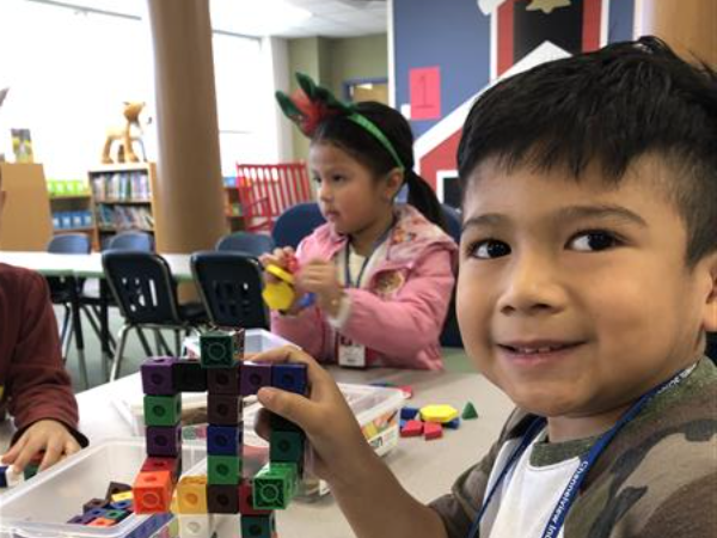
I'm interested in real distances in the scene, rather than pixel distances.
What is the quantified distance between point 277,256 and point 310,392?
2.21ft

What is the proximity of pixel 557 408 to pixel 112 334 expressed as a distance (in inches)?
178

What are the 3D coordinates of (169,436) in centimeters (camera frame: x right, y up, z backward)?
(-14, -13, -51)

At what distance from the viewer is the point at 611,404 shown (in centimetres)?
50

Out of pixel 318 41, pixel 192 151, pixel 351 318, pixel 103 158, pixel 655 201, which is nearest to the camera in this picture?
pixel 655 201

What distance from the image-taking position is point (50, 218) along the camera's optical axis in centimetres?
562

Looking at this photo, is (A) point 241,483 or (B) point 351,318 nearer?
(A) point 241,483

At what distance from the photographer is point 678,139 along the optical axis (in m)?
0.47

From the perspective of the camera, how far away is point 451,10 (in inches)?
167

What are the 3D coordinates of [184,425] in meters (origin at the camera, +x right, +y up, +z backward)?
(-0.20, -0.18, -0.76)

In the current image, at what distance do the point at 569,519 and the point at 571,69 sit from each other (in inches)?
13.0

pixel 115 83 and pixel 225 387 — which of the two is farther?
pixel 115 83

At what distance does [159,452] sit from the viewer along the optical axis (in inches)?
20.4

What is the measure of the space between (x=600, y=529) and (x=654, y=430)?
0.07 m

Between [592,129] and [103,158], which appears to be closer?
[592,129]

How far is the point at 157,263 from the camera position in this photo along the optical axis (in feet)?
9.02

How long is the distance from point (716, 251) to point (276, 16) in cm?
724

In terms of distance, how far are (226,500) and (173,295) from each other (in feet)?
7.98

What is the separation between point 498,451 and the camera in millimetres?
669

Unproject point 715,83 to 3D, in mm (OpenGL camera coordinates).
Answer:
(261, 136, -492)

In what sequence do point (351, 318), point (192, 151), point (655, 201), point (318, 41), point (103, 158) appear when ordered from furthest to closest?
point (318, 41) → point (103, 158) → point (192, 151) → point (351, 318) → point (655, 201)

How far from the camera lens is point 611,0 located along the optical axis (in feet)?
12.3

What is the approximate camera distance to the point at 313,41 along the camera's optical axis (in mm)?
8312
